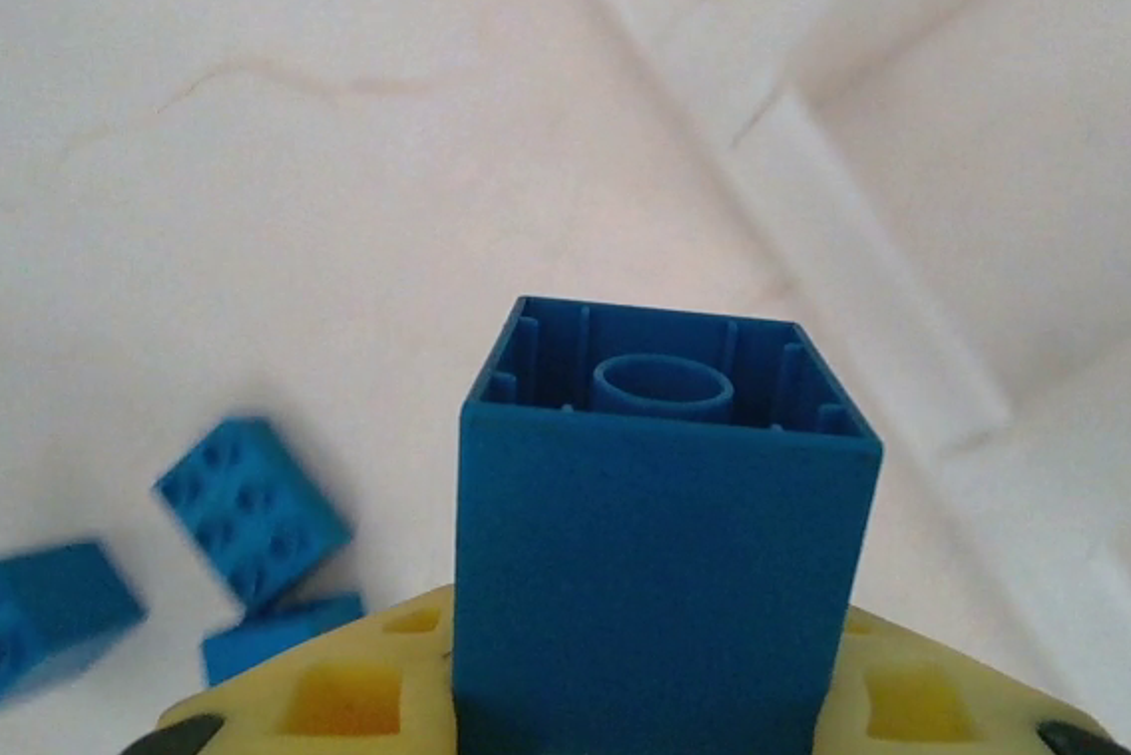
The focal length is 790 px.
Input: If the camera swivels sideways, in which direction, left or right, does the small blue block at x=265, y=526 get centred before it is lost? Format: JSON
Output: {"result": "left"}
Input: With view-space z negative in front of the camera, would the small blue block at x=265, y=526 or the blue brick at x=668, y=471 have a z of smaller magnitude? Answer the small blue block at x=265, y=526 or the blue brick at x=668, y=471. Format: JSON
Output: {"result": "the blue brick"}
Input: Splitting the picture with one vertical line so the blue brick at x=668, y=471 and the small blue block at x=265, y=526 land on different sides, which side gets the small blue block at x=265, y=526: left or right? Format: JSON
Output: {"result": "left"}
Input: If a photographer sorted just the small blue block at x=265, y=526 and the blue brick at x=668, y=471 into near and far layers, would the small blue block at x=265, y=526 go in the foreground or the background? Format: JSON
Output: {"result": "the background"}
